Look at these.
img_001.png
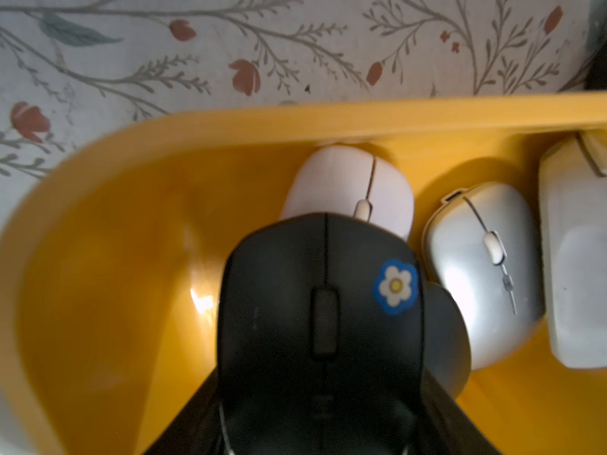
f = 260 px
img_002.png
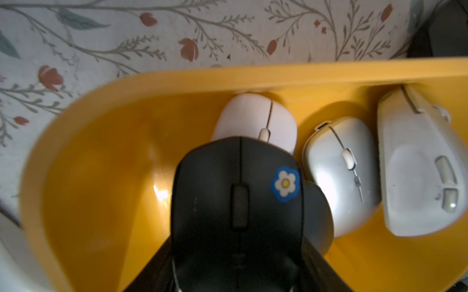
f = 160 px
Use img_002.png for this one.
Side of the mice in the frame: right.
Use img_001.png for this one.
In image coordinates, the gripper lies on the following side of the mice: left.
